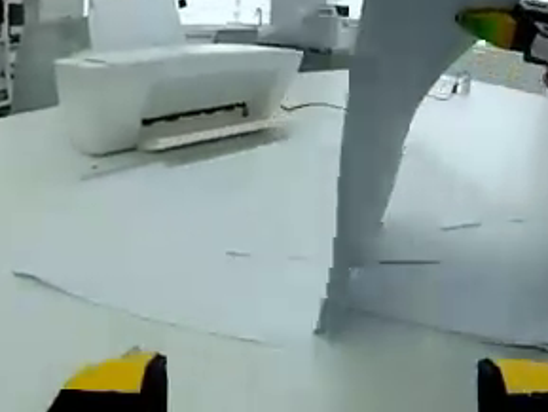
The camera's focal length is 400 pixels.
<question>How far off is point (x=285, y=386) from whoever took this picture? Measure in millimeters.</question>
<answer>It's about 222 millimeters away.</answer>
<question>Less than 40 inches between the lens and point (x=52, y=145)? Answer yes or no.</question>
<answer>yes</answer>
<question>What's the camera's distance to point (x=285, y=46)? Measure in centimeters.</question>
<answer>258.7 centimeters.</answer>
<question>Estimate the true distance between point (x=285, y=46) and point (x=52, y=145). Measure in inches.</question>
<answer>About 87.8 inches, straight-line.</answer>
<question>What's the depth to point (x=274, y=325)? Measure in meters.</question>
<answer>Estimated at 0.272 meters.</answer>
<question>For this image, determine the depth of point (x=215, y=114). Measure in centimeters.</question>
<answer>The depth is 74.4 centimeters.</answer>
